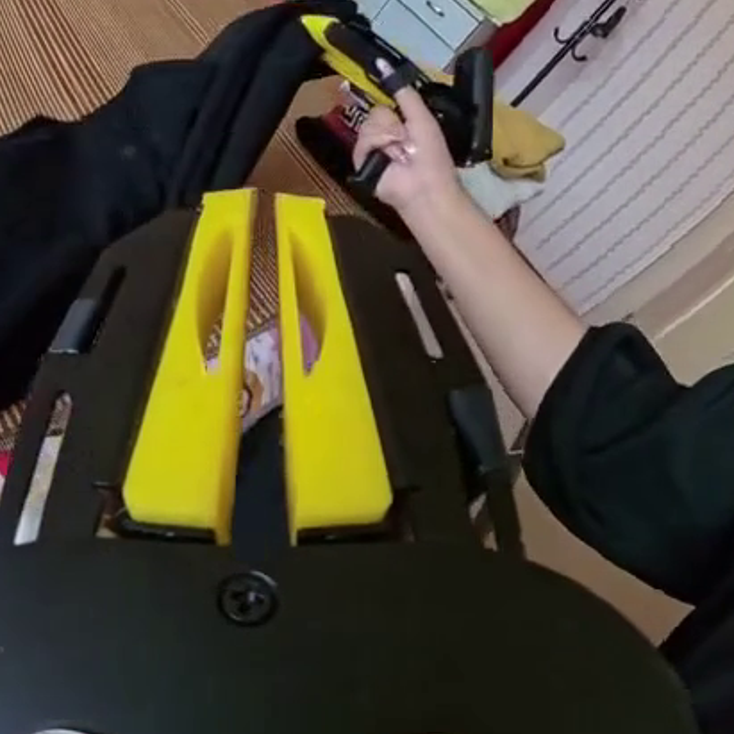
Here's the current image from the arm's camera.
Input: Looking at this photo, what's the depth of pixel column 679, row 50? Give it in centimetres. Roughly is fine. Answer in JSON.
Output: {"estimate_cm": 176}
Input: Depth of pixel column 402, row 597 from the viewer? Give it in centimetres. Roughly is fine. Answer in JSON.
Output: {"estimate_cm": 6}
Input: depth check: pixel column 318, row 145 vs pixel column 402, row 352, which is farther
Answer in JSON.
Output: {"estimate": "pixel column 318, row 145"}
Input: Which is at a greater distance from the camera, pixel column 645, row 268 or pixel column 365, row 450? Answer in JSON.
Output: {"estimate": "pixel column 645, row 268"}
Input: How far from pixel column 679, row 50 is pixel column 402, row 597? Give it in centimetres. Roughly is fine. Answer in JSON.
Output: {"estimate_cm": 260}
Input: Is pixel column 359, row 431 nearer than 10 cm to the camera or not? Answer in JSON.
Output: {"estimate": true}
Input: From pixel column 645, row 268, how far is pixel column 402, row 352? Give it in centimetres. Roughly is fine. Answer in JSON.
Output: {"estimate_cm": 265}
